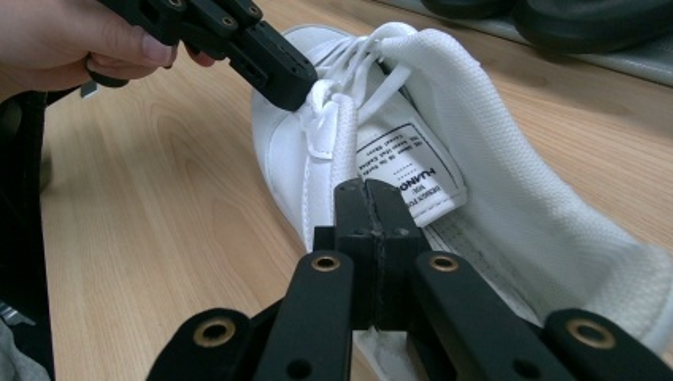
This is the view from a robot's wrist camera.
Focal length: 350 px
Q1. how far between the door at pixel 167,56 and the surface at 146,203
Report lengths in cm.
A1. Not visible.

Q2. distance the surface at 142,167 and the surface at 491,51
Report lengths in cm.
A2. About 30.1 cm.

Q3. How far away from the viewer does the surface at 37,197 sit (cm)?
A3. About 30.4 cm.

Q4. Give a pixel on the printed label, and its distance along the optical axis in cm.
A4. 408,170, 14.2 cm

